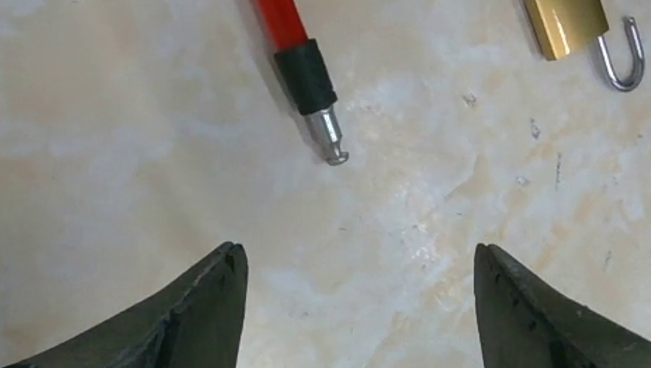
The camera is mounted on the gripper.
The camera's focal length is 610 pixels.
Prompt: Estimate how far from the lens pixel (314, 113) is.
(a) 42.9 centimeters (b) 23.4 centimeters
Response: b

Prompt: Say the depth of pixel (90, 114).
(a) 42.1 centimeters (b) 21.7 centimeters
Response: b

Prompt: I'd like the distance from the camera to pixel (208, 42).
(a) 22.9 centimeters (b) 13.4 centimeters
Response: a

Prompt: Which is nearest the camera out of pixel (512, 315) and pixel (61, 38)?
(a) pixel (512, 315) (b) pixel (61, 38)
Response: a

